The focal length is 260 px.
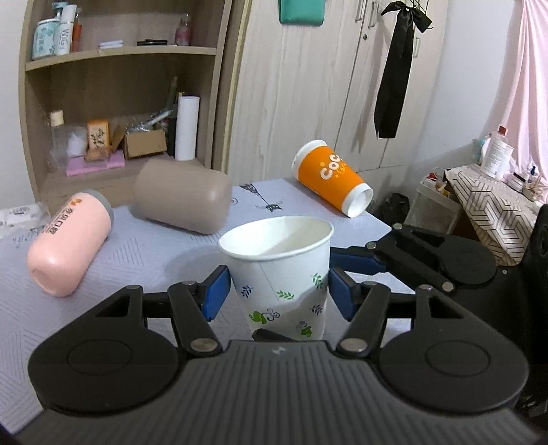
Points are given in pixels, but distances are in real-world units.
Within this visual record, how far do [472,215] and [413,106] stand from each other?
28.54 inches

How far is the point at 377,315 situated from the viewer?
0.073 meters

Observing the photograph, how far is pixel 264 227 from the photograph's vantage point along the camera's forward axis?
178 mm

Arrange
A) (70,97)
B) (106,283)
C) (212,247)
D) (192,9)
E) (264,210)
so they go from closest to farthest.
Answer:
(106,283), (212,247), (264,210), (70,97), (192,9)

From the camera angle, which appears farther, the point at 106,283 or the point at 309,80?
the point at 309,80

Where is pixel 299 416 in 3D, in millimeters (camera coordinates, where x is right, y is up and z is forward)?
(4, -40, 38)

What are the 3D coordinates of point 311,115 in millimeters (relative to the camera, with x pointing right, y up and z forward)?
(101, 274, 695)

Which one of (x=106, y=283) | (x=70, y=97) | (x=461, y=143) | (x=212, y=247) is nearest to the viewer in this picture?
(x=106, y=283)

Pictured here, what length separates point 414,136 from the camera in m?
1.186

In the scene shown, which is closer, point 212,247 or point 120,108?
point 212,247

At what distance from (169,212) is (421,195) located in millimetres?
1015

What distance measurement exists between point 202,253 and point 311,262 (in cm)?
17.9

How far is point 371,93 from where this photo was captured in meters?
0.783

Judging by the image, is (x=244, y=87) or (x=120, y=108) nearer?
(x=244, y=87)

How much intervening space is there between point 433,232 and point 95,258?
0.319 meters

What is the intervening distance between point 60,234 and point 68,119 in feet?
2.198

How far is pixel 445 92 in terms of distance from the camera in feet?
3.370

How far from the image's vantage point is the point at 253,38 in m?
0.479

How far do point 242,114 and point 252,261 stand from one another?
0.528 meters

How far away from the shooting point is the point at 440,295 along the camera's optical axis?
0.261 ft

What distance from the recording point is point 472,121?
3.122ft

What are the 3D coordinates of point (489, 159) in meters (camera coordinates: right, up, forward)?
(0.707, 0.171, 0.615)

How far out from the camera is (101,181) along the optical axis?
1.682 ft
